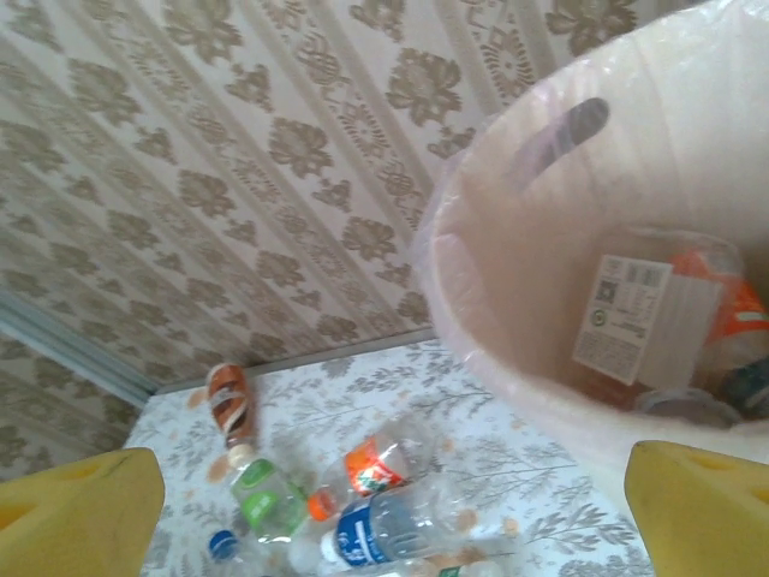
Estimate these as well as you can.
> Where is the labelled bottle at (655, 319) left-right relative to the gripper fingers, and how far?
Right 175 millimetres
> Looking down the gripper's axis, how far ahead of the tips is the labelled bottle at (655, 319)?
~197 millimetres
